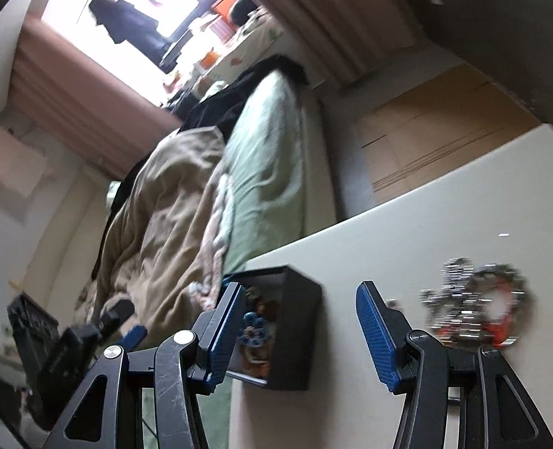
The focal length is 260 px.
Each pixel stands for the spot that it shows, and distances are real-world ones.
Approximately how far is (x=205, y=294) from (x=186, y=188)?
0.963 ft

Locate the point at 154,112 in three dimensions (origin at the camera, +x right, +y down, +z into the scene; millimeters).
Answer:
(-882, -787, 1546)

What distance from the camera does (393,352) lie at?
69 mm

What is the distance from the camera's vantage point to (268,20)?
111.6 cm

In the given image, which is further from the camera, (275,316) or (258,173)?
(258,173)

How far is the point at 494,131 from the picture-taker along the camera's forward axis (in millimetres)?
562

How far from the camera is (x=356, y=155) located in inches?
39.67

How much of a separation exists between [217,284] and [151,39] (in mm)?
2075

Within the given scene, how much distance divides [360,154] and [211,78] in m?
1.114

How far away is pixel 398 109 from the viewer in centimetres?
94.9

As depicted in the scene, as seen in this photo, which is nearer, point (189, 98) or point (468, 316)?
point (468, 316)

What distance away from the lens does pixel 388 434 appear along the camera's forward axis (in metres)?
0.133

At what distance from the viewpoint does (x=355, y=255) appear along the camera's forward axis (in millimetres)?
251

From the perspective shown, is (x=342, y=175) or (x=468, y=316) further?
(x=342, y=175)

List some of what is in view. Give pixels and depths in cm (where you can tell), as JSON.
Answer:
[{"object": "box", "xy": [295, 311], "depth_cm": 21.9}, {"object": "blue necklace", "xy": [253, 330]}]

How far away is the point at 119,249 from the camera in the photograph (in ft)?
2.515

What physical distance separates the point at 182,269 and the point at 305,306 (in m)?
0.297

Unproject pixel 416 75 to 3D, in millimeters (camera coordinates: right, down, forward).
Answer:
(679, -747, 966)
